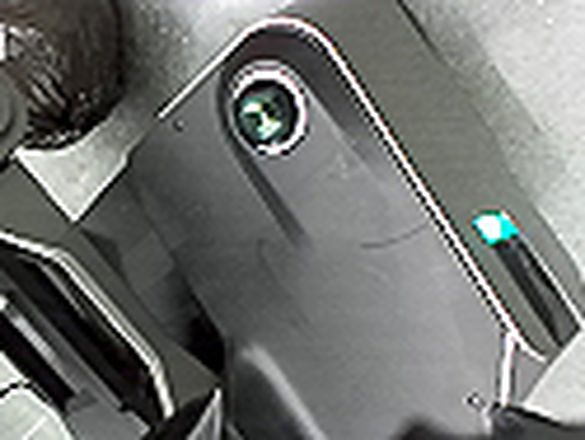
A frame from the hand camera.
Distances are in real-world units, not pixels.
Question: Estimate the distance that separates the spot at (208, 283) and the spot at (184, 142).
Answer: ~12.0 cm.

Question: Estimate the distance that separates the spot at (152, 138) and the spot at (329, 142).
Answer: ~16.4 cm.

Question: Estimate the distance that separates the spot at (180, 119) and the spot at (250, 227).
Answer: ~9.9 cm.

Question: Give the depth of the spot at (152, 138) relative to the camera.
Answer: ~34.8 cm.

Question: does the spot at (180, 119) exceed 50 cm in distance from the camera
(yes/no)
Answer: No.

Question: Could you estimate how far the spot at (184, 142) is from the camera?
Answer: ~33.0 cm.

